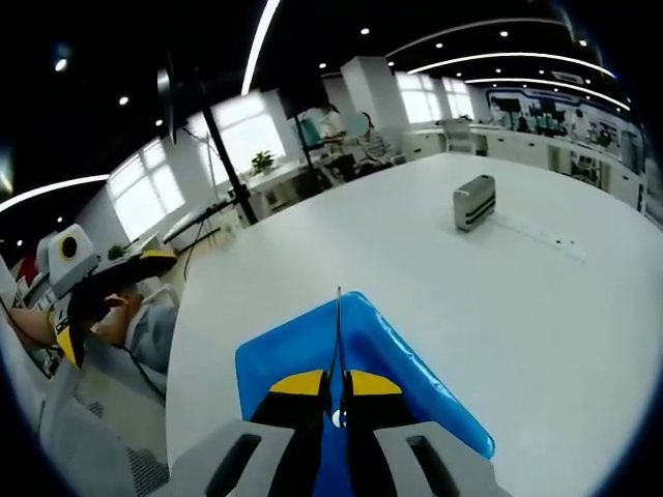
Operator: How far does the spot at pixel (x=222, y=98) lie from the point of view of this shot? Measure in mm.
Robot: 2776 mm
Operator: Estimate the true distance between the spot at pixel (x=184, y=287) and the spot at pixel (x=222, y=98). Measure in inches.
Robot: 169 in
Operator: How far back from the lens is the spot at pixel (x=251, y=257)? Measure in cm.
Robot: 45 cm
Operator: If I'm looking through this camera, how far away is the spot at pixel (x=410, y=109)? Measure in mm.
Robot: 3914 mm
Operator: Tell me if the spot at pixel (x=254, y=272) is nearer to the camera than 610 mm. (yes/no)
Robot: yes
